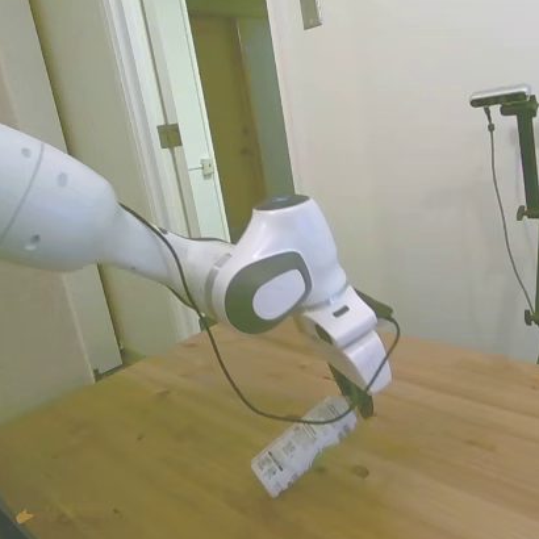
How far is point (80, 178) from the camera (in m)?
0.444
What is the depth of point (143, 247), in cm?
59.5
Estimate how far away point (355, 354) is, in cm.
61.8
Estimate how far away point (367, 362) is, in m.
0.623
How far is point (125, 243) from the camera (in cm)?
57.6
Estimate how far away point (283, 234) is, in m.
0.594
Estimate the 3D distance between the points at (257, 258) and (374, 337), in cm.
17.5
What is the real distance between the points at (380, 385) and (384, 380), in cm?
0.8
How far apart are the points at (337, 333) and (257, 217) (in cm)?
16.6
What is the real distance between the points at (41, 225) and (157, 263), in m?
0.197
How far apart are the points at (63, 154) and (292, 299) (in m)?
0.272
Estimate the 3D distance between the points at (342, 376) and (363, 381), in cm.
12.4
